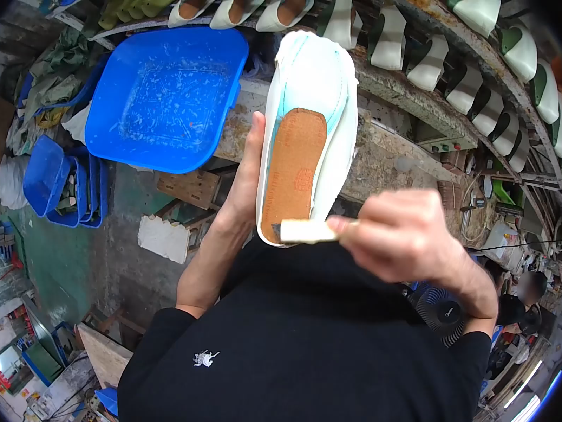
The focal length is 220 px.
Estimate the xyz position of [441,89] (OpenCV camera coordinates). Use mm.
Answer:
(452, -336, 404)

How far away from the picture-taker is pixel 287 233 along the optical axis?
8.34 inches

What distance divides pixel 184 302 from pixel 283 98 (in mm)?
359

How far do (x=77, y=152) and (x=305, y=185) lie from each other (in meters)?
2.049

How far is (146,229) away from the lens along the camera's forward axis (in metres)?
1.019

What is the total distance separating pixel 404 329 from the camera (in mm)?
247

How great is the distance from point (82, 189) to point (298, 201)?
1630 millimetres

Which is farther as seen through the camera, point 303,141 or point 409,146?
point 409,146

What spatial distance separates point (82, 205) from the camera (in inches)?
40.81

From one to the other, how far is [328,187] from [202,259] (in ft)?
0.684

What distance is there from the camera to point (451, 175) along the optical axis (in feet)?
2.522

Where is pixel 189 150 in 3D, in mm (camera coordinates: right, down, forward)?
(-321, -217, 700)

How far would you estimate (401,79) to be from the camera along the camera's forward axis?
0.440 metres

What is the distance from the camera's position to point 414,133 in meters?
0.730

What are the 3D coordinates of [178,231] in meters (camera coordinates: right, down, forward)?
(-0.523, 0.102, 1.022)

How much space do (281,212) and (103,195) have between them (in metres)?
1.775

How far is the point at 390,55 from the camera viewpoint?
345mm

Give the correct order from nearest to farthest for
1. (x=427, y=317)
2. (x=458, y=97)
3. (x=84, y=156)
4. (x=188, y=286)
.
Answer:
(x=188, y=286) < (x=458, y=97) < (x=427, y=317) < (x=84, y=156)

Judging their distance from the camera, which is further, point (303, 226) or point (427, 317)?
point (427, 317)

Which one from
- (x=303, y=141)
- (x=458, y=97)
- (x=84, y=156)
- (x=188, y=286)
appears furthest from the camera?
(x=84, y=156)

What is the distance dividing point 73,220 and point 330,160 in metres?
1.723

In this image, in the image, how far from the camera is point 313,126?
0.196 m

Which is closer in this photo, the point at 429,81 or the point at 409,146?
the point at 429,81
